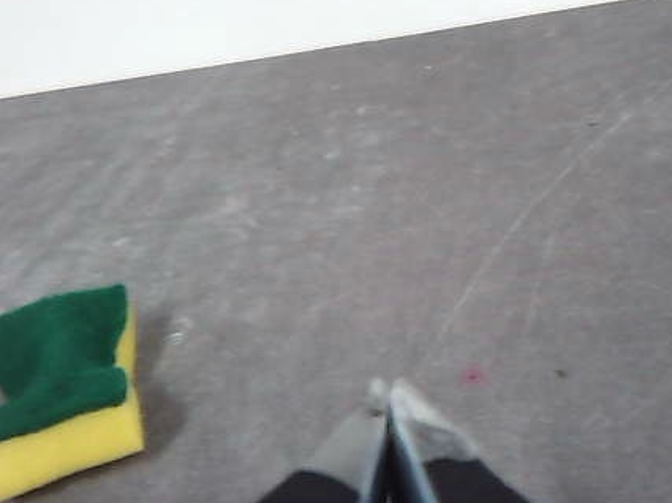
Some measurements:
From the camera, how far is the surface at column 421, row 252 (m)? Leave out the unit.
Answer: 0.392
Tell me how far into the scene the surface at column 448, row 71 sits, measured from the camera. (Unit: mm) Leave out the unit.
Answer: 627
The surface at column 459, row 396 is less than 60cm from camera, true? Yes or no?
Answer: Yes.
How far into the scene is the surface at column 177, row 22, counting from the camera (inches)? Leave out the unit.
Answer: 30.6
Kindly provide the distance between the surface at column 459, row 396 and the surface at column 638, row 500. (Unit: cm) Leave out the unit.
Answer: 8.2
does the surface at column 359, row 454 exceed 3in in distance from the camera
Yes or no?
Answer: Yes.
